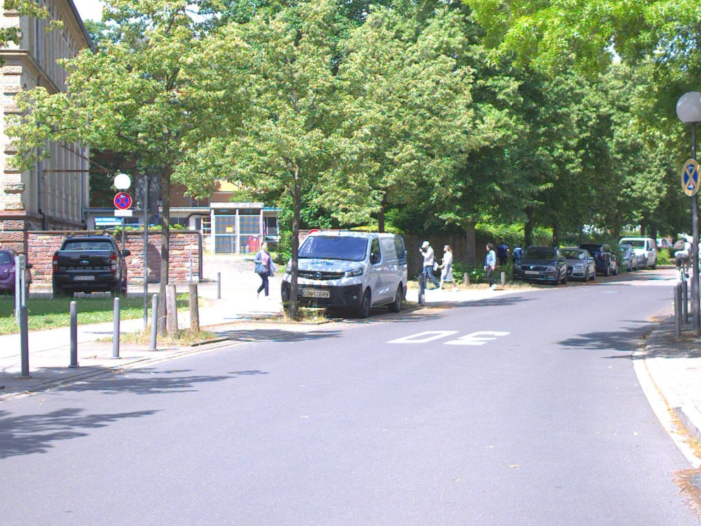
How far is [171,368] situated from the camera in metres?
19.7

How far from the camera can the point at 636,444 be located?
38.8 ft

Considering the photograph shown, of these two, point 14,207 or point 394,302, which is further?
point 14,207

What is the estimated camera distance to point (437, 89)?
1559 inches

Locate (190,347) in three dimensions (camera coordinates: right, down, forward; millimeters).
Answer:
(-2366, 1247, 23291)

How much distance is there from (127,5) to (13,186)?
102ft

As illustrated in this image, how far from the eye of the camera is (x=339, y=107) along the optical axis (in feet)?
104

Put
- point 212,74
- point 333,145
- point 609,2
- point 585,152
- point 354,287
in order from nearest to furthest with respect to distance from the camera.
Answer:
point 609,2
point 212,74
point 333,145
point 354,287
point 585,152

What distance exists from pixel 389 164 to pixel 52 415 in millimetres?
24931

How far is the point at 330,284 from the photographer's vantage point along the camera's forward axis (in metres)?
34.2

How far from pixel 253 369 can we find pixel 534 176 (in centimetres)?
3995

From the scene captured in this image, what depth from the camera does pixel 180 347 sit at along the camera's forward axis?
23155 millimetres

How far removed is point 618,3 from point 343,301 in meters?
15.4

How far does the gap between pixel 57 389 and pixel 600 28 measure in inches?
297

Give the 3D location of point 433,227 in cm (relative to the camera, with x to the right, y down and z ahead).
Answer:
(343, -146, 6500)

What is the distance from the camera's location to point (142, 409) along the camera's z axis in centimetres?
1434

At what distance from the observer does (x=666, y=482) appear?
9.87 m

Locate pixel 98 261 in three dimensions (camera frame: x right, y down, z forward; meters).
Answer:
(-6.76, -0.04, 42.02)

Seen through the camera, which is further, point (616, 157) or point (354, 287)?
point (616, 157)

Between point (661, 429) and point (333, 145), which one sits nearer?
point (661, 429)

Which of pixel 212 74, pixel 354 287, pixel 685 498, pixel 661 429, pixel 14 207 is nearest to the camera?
pixel 685 498

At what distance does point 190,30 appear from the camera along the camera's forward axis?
78.4 feet

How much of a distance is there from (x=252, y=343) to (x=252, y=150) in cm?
673
